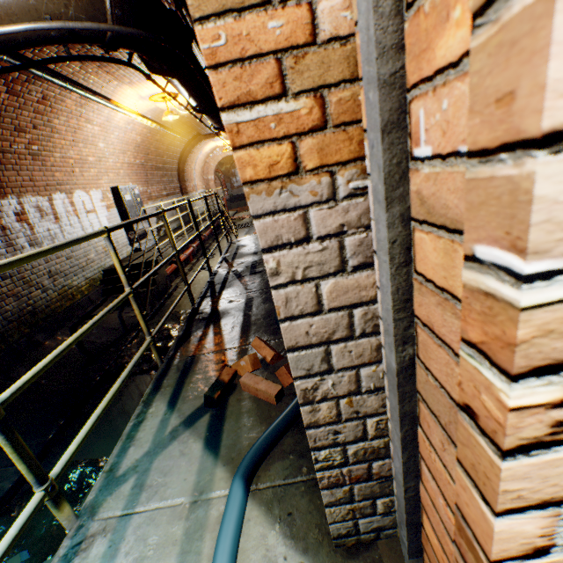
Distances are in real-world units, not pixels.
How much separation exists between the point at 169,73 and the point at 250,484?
3.67m

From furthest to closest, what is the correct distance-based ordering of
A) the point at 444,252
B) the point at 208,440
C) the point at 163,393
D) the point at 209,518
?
the point at 163,393 → the point at 208,440 → the point at 209,518 → the point at 444,252

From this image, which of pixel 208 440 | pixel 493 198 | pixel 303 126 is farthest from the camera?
pixel 208 440

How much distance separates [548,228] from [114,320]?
6815 millimetres

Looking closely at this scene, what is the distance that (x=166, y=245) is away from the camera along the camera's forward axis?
8.59m

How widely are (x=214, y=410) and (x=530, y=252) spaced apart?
197 centimetres

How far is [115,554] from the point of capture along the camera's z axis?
47.6 inches

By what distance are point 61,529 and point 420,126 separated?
11.7 ft

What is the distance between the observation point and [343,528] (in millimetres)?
1045

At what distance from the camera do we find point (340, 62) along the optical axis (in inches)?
21.3

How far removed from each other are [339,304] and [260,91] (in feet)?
1.64

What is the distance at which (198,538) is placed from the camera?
120 cm

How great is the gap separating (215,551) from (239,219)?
728 inches

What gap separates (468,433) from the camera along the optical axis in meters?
0.40

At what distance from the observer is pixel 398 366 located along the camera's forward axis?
613 millimetres

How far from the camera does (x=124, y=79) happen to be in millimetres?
5805

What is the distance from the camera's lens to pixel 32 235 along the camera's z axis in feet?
17.0

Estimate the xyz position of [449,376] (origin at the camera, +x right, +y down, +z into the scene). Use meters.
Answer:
(0.29, 0.16, 0.48)

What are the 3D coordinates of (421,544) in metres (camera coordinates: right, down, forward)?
(0.42, 0.79, 0.85)

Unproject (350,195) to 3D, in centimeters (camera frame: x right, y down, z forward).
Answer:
(15, -19, 63)

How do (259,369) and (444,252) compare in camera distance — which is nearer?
(444,252)

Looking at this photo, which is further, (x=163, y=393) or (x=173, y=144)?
(x=173, y=144)

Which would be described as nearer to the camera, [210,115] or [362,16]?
[362,16]
